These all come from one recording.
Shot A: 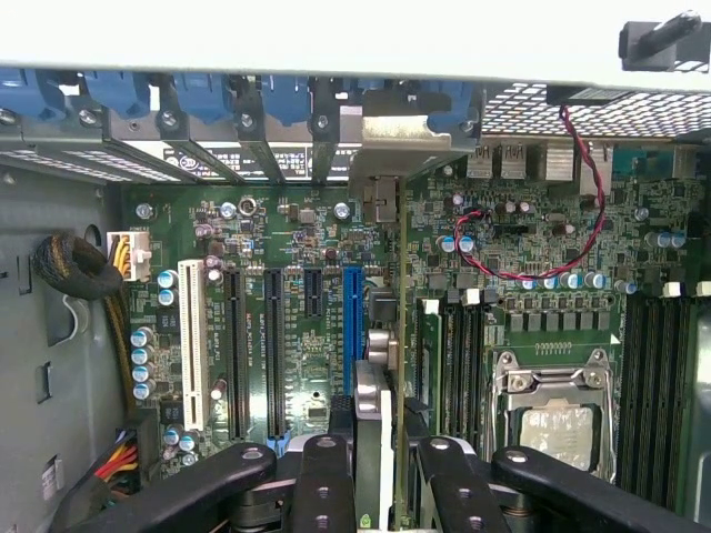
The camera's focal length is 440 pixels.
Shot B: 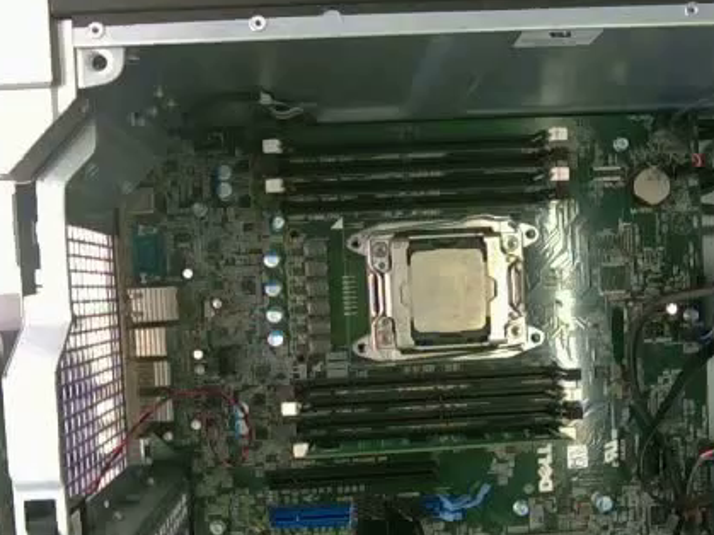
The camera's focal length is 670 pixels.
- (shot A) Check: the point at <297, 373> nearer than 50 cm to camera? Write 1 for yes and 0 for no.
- 1
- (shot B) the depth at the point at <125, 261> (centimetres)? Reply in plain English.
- The distance between the lens and the point at <125, 261> is 32.7 cm.
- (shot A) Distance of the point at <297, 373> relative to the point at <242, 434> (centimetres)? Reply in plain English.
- The real-world distance between the point at <242, 434> and the point at <297, 373> is approximately 4.4 cm.
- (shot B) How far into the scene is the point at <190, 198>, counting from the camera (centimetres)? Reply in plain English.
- The point at <190, 198> lies at roughly 35.5 cm from the camera.
